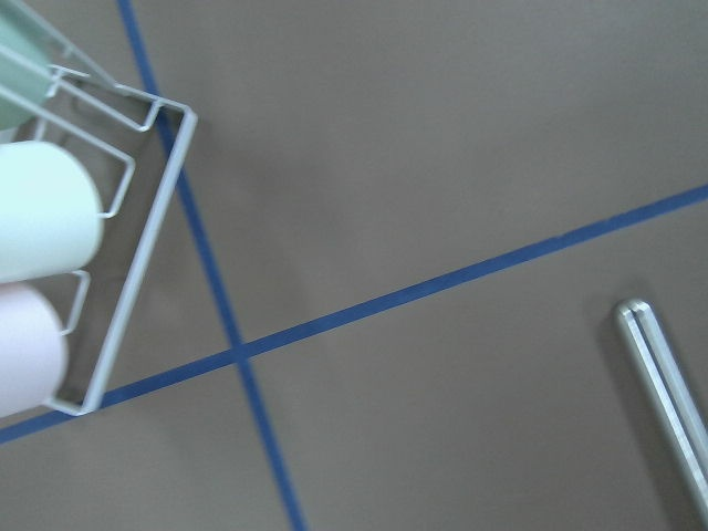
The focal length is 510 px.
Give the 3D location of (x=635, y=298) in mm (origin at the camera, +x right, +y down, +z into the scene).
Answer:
(186, 20, 341)

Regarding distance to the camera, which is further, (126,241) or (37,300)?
(126,241)

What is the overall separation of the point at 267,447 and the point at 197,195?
0.182 meters

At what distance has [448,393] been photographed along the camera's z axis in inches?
13.52

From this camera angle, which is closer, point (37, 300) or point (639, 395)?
point (37, 300)

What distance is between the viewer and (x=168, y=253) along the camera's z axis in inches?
14.36

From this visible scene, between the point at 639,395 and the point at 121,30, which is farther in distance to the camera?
the point at 121,30

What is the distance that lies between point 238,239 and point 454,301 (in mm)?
156

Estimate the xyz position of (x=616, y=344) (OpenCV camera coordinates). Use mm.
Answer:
(173, 50, 339)

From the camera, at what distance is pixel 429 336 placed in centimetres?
34.8

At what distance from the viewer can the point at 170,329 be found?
1.180ft

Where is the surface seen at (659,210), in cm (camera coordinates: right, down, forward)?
(20.5, -3.9, 34.6)

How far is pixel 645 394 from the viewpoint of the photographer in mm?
334

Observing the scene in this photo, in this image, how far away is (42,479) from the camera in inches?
13.99

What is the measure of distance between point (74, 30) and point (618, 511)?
51.0 cm

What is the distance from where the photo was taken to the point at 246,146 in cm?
36.9

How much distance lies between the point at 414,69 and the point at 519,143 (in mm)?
91

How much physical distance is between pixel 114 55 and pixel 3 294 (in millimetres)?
211

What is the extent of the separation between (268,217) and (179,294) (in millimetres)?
82

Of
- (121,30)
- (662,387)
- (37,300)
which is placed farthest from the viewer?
(121,30)

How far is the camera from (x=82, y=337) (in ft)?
1.188

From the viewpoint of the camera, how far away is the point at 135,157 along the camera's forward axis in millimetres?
372

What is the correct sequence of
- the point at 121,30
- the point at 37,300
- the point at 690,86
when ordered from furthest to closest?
the point at 121,30
the point at 690,86
the point at 37,300
